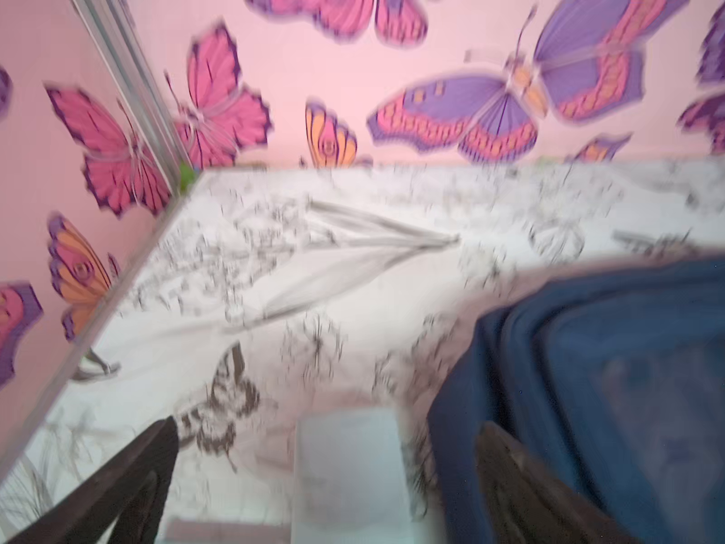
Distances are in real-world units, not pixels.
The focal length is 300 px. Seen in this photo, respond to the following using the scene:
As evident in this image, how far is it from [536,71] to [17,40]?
52.3 cm

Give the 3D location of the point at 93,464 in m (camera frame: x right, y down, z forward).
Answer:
(-0.188, 0.126, 0.192)

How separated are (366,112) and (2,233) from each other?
1.303 ft

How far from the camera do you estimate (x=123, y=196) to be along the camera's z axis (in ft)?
1.163

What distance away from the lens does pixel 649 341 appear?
0.196 metres

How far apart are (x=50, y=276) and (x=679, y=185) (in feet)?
2.170

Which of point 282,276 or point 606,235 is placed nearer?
point 282,276

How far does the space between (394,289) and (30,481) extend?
11.88 inches

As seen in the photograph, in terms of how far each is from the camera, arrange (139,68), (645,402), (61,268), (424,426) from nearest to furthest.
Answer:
(645,402), (424,426), (61,268), (139,68)

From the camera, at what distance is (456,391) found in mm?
181

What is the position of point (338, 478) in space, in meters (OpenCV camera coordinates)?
(-0.015, 0.108, 0.173)

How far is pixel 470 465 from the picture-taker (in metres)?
0.160

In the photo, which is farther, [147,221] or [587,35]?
[147,221]

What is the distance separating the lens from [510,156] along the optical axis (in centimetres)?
44.0

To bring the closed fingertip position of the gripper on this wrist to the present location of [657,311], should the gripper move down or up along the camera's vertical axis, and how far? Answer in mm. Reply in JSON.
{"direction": "up", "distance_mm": 28}

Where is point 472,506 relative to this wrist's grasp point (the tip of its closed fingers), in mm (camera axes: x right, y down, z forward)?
(64, 53, 59)

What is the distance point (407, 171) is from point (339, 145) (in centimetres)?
10.6

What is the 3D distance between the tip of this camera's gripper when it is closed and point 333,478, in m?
0.099

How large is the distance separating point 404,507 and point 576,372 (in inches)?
4.46

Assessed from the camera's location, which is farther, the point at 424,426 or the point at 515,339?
the point at 424,426

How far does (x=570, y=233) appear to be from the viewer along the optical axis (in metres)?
0.328

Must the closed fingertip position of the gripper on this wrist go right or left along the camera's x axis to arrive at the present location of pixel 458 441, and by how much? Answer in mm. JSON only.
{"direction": "right", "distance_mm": 62}

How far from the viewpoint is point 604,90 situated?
385 millimetres

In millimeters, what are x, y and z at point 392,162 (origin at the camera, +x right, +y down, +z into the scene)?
(39, -148, 449)

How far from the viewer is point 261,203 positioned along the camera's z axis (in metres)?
0.368

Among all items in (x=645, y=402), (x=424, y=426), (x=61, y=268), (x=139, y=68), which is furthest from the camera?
(x=139, y=68)

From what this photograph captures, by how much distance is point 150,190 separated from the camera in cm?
40.1
